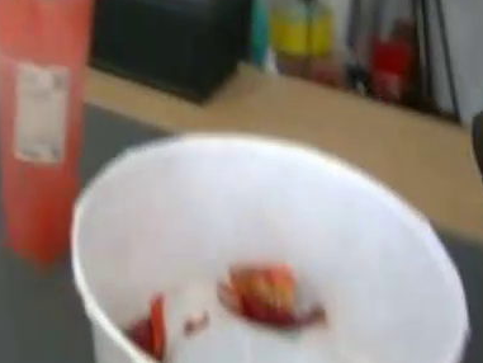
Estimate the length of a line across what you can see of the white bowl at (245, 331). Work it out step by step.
Real size ≈ 19.7 cm
Endpoints: (93, 331), (467, 331)
Size in the image = 467 − 93 = 374 px
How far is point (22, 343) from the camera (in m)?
0.43
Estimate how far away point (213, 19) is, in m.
0.75
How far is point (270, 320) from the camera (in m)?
0.46
